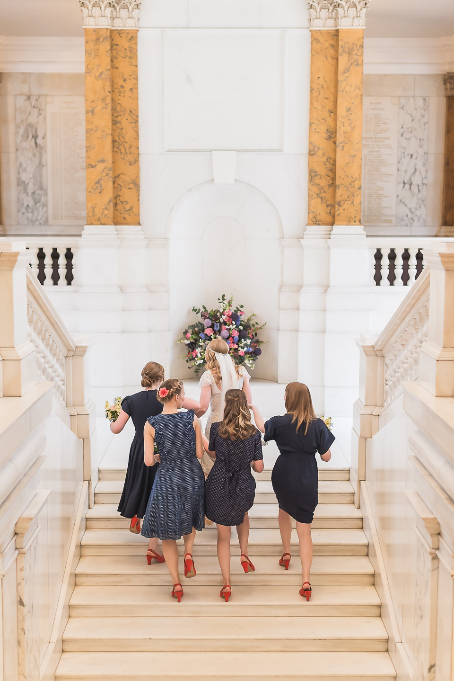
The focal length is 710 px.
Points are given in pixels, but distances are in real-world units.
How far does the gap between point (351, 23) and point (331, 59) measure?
449 mm

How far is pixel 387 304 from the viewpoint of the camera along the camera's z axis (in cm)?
890

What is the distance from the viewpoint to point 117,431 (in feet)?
17.7

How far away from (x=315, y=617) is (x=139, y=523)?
1603 millimetres

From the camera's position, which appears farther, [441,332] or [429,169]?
[429,169]

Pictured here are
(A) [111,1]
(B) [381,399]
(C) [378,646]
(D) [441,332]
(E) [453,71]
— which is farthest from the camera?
(E) [453,71]

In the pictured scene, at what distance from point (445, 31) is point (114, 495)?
317 inches

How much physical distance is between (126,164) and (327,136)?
8.22ft

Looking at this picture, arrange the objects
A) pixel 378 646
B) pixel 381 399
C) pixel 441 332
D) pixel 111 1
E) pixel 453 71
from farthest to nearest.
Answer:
pixel 453 71 > pixel 111 1 > pixel 381 399 > pixel 378 646 > pixel 441 332

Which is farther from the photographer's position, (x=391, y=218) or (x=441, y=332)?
(x=391, y=218)

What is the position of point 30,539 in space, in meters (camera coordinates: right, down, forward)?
(-1.12, 1.13, 4.03)

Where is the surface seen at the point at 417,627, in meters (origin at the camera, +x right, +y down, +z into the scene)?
(1.15, 1.74, 4.27)

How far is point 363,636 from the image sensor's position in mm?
5109

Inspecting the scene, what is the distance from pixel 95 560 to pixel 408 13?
7.92m

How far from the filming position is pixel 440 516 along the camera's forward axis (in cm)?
365

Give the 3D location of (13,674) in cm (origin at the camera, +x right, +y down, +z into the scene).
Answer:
(-115, 180, 380)

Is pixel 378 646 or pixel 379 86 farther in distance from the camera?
pixel 379 86

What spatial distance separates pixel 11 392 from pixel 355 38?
6.44m

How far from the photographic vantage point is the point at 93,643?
5.07 m

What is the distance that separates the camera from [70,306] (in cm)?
895

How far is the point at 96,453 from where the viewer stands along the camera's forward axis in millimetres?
6656

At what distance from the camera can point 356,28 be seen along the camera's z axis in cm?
842

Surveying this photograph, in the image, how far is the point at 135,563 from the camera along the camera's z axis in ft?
18.7
